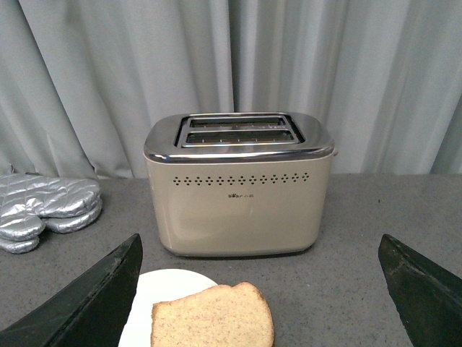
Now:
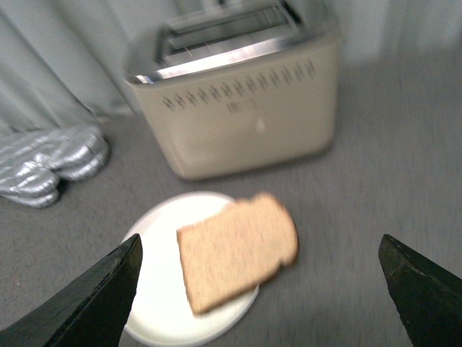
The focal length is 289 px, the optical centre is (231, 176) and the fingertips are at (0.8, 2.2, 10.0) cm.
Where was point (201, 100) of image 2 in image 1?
[205, 183]
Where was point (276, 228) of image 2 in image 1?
[254, 320]
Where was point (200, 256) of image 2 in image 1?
[172, 336]
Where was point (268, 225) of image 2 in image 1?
[246, 316]
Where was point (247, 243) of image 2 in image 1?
[223, 330]
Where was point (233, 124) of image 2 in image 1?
[228, 211]
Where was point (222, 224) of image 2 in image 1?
[201, 306]
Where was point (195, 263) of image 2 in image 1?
[166, 343]
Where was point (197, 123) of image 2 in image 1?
[196, 203]
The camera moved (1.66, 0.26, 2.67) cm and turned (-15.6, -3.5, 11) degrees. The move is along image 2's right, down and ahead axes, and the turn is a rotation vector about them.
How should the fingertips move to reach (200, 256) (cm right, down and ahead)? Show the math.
In image 1: (172, 336)
Lens distortion: small
Corrected for the turn = (172, 336) rotated by (15.6, 3.5, -11) degrees = (216, 250)
Disparity in x = 216 − 200 = 16 px
Pixels from centre = 216 − 231 = -15 px
Depth = (focal length × move right − pixels from centre × move ahead) ÷ disparity = (289 × 1.66 − (-15) × 2.67) ÷ 16 = (479.74 − (-40.05)) ÷ 16 = 519.79 ÷ 16 = 32.5 cm
Right of the camera = (x − centre x) × depth ÷ focal length = (200 − 231) × 32.5 ÷ 289 = -3.5 cm
Down from the camera = (y − centre y) × depth ÷ focal length = (256 − 176) × 32.5 ÷ 289 = 9.0 cm
Offset = (right, down, depth) − fingertips = (-3.5, 9.0, 32.5) − (0.8, 2.2, 10.0) = (-4.3, 6.8, 22.5) cm
Between the fingers? no
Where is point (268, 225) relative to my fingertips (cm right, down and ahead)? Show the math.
In image 1: (246, 316)
Lens distortion: small
Corrected for the turn = (246, 316) rotated by (15.6, 3.5, -11) degrees = (279, 223)
Disparity in x = 279 − 268 = 11 px
Pixels from centre = 279 − 231 = 48 px
Depth = (focal length × move right − pixels from centre × move ahead) ÷ disparity = (289 × 1.66 − 48 × 2.67) ÷ 11 = (479.74 − 128.16) ÷ 11 = 351.58 ÷ 11 = 32.0 cm
Right of the camera = (x − centre x) × depth ÷ focal length = (268 − 231) × 32.0 ÷ 289 = 4.1 cm
Down from the camera = (y − centre y) × depth ÷ focal length = (225 − 176) × 32.0 ÷ 289 = 5.4 cm
Offset = (right, down, depth) − fingertips = (4.1, 5.4, 32.0) − (0.8, 2.2, 10.0) = (3.3, 3.2, 22.0) cm
Between the fingers? no
